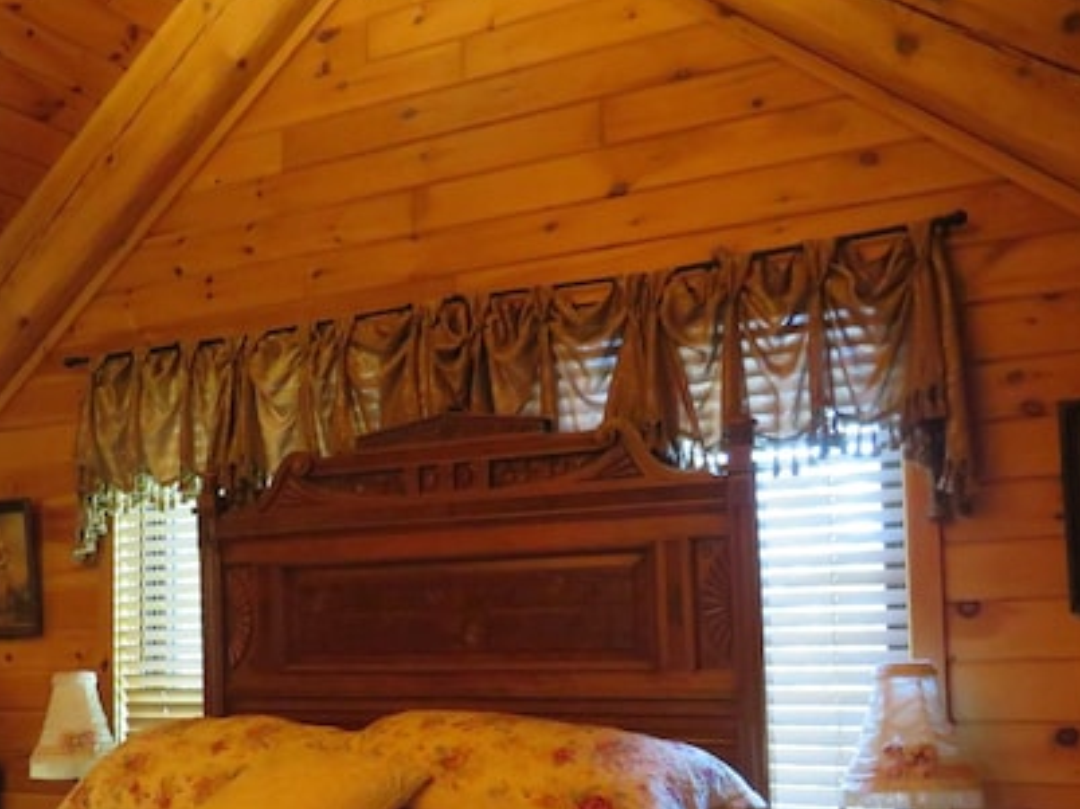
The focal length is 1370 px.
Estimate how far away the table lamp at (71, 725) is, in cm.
400.8
